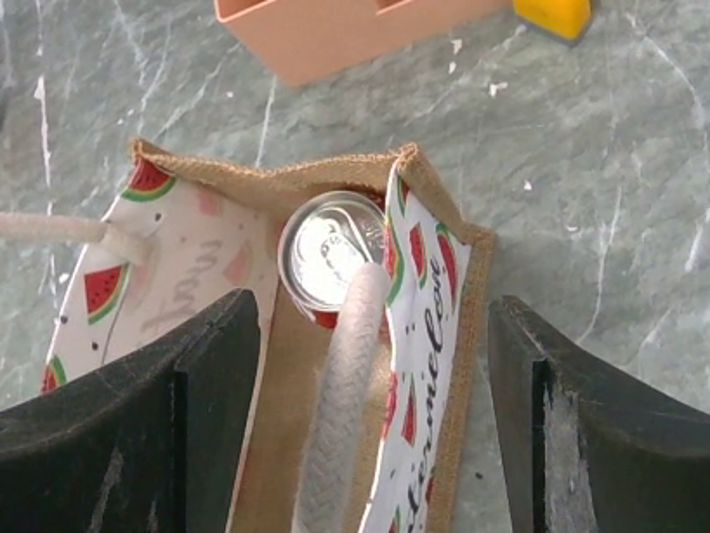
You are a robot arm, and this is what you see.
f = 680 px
[request] Camera distance of the spot at (606, 195)? No need to be exact.
[reply] Around 37 centimetres.
[request] Along the viewing direction, how far away is the spot at (464, 268)? No need to be exact.
[reply] Around 37 centimetres.
[request] Report the depth value at the bag seen at (429, 335). No need to be exact.
[reply] Around 30 centimetres.
[request] I want to know how far the spot at (174, 252) is from the camera. No need to be exact.
[reply] Around 34 centimetres.
[request] In terms of distance from the camera, does the spot at (254, 447) exceed the spot at (650, 368)? Reply YES or NO.
[reply] YES.
[request] Depth check: which is nearer the camera, the spot at (627, 342) or the spot at (254, 325)?
[reply] The spot at (254, 325).
[request] Between the spot at (174, 252) and the spot at (627, 342), how far is it? No need to be exact.
[reply] Around 24 centimetres.
